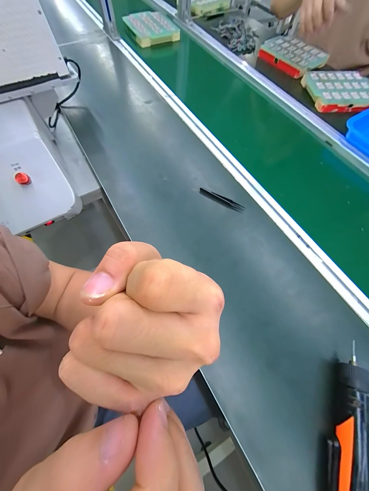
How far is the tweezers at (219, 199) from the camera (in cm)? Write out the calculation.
Edges: (199, 189), (243, 210)
Physical size across the line of sight ~ 11.6 cm
Apparent size = sqrt((243 - 199)**2 + (210 - 189)**2) = 49 px
Focal length ~ 180 px
Depth = focal length * physical size / apparent size = 180 * 11.6 / 49 = 42.6 cm
